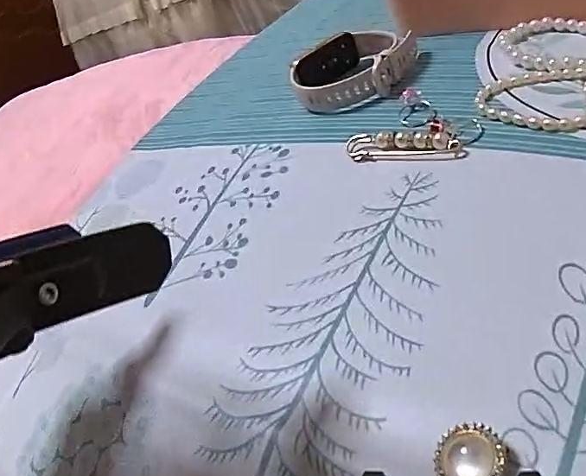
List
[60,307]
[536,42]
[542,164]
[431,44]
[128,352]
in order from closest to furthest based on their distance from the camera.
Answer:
[60,307] → [542,164] → [128,352] → [536,42] → [431,44]

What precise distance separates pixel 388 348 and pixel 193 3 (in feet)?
5.454

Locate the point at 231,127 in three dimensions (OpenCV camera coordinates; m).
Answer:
(-0.040, -0.067, 0.318)

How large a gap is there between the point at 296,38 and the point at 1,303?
1.123ft

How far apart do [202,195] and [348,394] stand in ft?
0.503

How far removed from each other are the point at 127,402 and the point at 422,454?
4.77 inches

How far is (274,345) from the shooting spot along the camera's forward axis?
18.0 cm

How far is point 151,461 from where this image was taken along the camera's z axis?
0.170 m

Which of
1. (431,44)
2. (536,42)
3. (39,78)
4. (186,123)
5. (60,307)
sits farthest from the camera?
(39,78)

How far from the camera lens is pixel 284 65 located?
35.8 cm

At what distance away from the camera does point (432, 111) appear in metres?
0.241

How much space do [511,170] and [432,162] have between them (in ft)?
0.111

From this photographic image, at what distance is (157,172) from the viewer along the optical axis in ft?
1.055

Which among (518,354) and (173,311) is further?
(173,311)

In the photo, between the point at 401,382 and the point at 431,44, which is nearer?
the point at 401,382

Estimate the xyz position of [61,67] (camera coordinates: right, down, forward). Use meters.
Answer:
(-1.494, -1.097, 2.984)

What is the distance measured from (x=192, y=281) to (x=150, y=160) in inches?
5.68

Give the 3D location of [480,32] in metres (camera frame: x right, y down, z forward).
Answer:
(0.102, -0.129, 0.290)

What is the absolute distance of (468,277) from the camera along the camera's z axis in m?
0.163

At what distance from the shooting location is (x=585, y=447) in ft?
0.357

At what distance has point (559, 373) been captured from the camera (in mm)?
126

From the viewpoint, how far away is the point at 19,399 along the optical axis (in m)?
0.236

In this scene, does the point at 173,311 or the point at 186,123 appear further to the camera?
the point at 186,123
